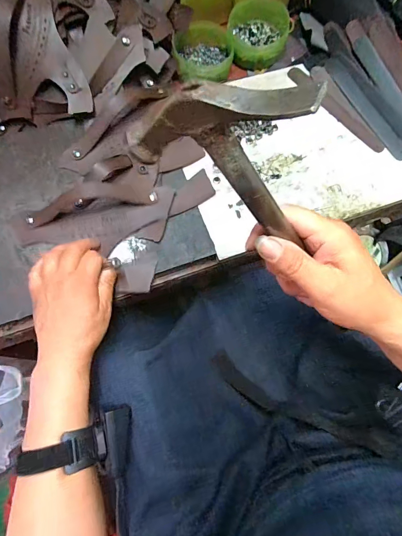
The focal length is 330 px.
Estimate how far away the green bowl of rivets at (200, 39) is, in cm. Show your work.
Edges: (172, 51), (233, 51)
True span ≈ 10.3 cm
Apparent span = 233 - 172 = 61 px
Depth = focal length * true span / apparent span = 330 * 10.3 / 61 = 55.7 cm
